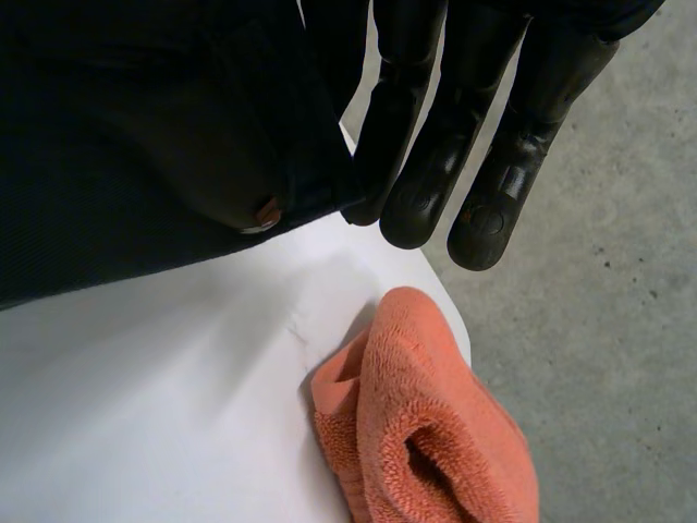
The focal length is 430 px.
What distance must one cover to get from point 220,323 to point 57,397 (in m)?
0.08

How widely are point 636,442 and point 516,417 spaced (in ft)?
0.58

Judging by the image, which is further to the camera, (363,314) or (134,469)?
(363,314)

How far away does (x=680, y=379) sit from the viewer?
0.60 meters

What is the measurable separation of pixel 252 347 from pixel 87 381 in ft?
0.28

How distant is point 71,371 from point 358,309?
232 mm

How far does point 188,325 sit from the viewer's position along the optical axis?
19.2 centimetres

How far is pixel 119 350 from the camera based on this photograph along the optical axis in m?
0.16

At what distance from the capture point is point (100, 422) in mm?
141

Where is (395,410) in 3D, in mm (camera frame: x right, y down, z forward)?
(22, 65, 182)

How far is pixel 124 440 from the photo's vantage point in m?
0.14

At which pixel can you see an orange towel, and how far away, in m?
(436, 414), 0.175 m

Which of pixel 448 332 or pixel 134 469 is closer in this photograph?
pixel 134 469

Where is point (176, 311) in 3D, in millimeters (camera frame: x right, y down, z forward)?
(-74, 24, 190)

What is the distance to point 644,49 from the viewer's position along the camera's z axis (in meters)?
0.48

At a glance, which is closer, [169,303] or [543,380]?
[169,303]

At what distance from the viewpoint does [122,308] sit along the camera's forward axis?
167mm

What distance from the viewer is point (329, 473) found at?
0.735ft
